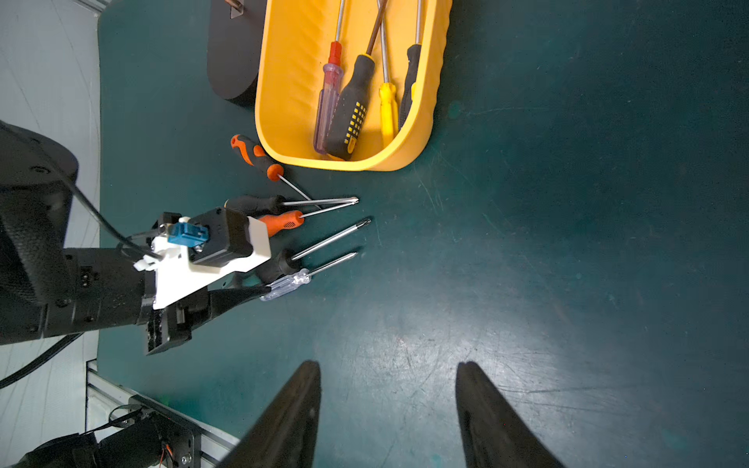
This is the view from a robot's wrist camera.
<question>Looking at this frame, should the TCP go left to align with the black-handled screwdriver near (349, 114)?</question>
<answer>yes</answer>
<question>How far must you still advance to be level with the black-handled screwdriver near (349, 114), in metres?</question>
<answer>0.210 m</answer>
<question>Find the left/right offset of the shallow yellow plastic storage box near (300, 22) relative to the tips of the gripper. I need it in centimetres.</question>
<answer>left by 7.8 cm</answer>
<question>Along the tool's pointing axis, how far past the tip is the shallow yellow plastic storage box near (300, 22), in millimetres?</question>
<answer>256 mm</answer>
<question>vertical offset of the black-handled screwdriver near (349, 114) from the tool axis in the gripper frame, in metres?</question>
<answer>up by 0.068 m</answer>
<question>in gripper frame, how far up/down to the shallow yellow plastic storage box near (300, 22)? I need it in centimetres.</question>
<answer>up by 14.4 cm</answer>
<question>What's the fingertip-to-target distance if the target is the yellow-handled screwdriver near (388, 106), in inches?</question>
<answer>8.4 in</answer>
